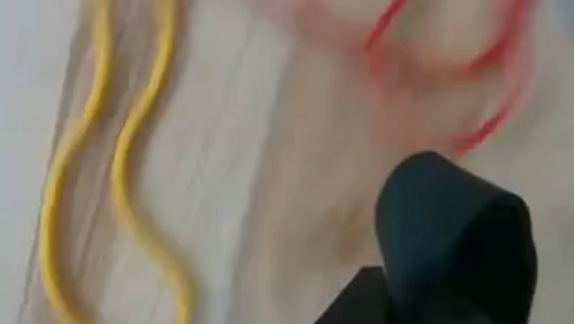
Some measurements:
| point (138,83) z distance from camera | 0.130 m |
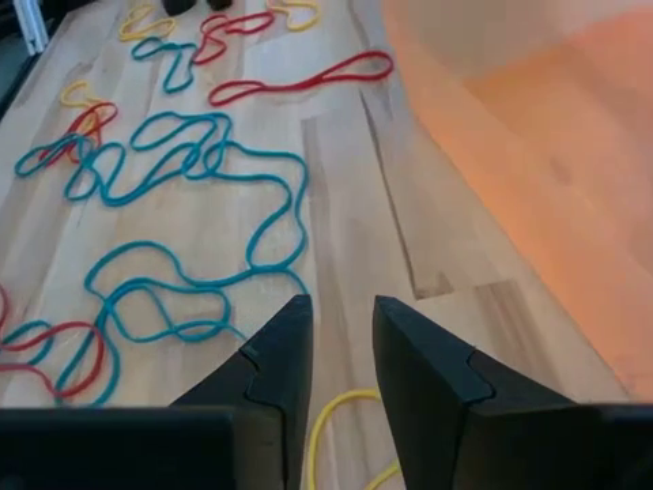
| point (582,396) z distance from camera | 0.161 m |
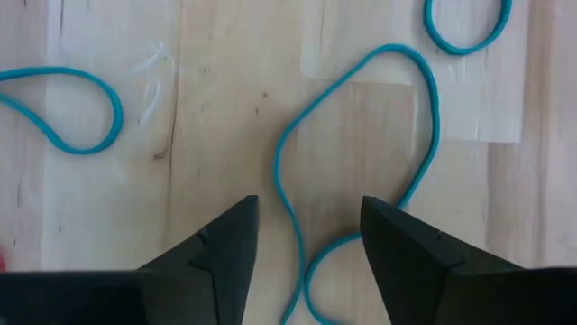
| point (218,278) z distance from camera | 0.060 m |
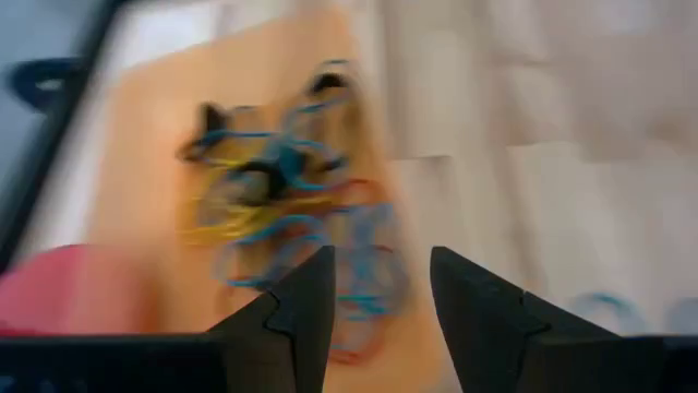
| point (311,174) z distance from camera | 0.255 m |
